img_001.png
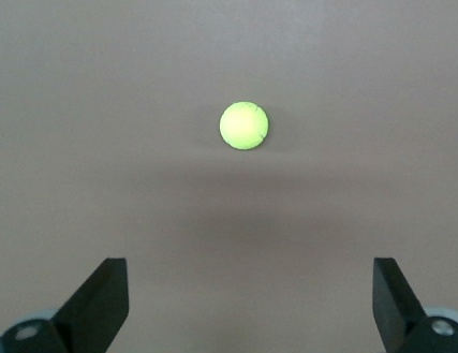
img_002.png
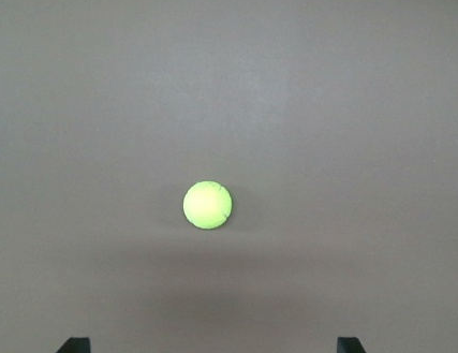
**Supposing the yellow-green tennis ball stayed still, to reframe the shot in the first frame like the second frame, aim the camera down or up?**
Up.

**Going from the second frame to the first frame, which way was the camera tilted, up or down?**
Down.

